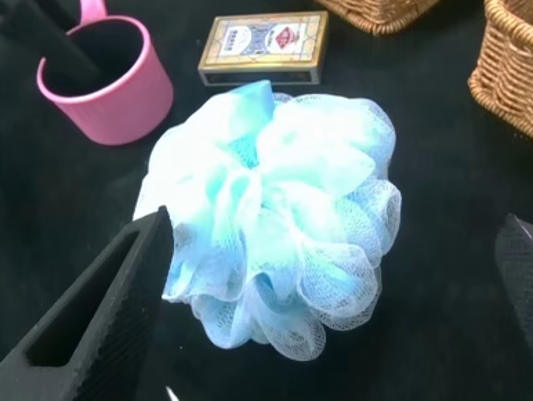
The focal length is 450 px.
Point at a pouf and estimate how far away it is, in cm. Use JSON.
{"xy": [276, 217], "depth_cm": 18.4}
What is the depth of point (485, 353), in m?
0.24
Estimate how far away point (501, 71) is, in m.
0.28
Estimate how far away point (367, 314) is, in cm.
20.7
